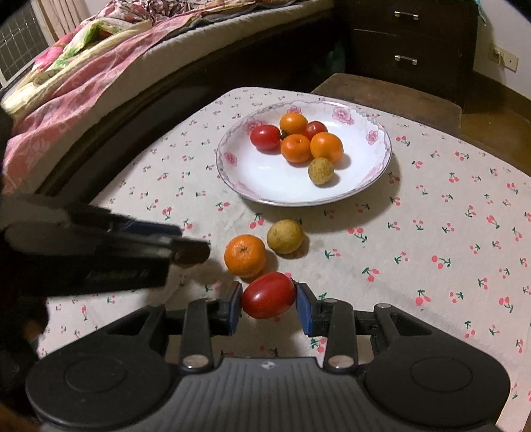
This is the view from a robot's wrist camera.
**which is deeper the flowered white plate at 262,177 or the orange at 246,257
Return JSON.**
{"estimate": "flowered white plate"}

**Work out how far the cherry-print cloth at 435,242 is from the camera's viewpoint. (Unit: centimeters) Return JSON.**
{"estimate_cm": 18.5}

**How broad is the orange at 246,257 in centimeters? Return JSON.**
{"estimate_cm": 3.3}

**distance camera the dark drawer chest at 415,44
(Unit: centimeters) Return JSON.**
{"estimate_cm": 60.3}

